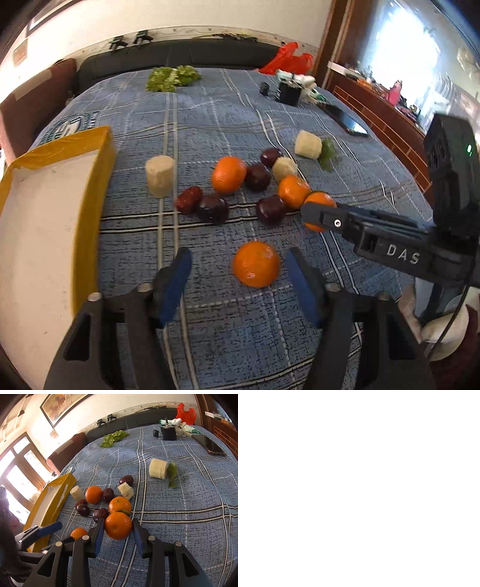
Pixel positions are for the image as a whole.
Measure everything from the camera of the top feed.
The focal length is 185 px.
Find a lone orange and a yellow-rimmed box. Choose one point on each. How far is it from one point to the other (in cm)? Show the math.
Lone orange: pixel (257, 264), depth ≈ 12.0 cm
Yellow-rimmed box: pixel (101, 144), depth ≈ 15.3 cm
Difference across the image ≈ 19.3 cm
Depth difference = 15.3 - 12.0 = 3.3 cm
Straight-line distance = √(difference across the image² + depth difference²) = √(19.3² + 3.3²) = 19.6 cm
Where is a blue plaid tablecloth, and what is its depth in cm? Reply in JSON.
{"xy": [228, 114], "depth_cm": 28.5}
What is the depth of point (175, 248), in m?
0.143
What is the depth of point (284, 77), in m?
0.368
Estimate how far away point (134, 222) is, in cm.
15.0
